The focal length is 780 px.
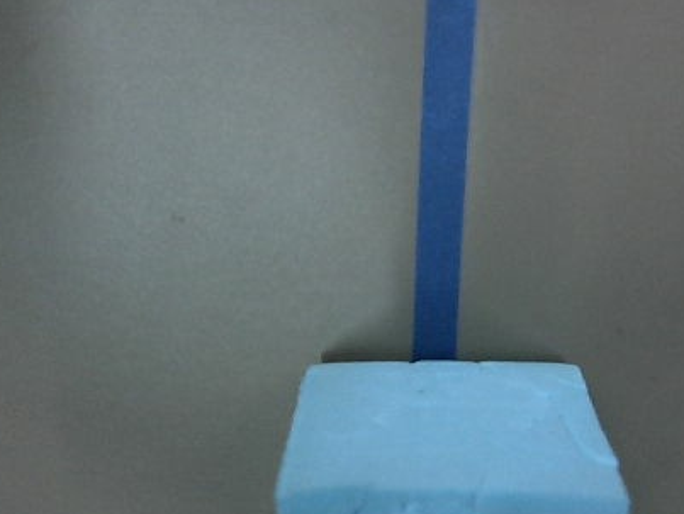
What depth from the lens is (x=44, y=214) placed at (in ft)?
0.61

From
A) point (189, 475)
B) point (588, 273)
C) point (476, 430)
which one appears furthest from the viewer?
point (189, 475)

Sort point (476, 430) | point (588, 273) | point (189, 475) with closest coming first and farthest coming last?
point (476, 430), point (588, 273), point (189, 475)

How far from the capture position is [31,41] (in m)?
0.17

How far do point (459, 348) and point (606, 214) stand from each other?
0.148 ft

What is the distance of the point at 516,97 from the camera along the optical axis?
0.16 meters

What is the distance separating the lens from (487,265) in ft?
0.57

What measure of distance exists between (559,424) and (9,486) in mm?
146

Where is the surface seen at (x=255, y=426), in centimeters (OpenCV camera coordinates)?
(-2.1, 4.2, 19.5)

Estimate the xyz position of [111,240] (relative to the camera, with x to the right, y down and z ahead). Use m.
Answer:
(-0.053, -0.004, 0.185)

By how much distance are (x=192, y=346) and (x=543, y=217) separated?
3.46 inches

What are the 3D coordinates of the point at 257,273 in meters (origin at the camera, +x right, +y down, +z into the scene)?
(-0.019, 0.004, 0.182)

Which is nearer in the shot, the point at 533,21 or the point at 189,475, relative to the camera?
the point at 533,21

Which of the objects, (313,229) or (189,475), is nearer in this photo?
(313,229)

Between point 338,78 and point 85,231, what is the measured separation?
0.07m

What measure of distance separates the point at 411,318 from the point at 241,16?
7.5 centimetres

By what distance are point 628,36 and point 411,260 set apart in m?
0.07

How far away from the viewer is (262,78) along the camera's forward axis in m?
0.17

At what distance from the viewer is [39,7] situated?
17.0 centimetres

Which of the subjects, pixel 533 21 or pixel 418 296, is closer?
pixel 533 21

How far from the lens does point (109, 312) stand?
0.626ft

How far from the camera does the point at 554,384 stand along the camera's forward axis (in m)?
0.17

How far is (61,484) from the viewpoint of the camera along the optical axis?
0.686 ft
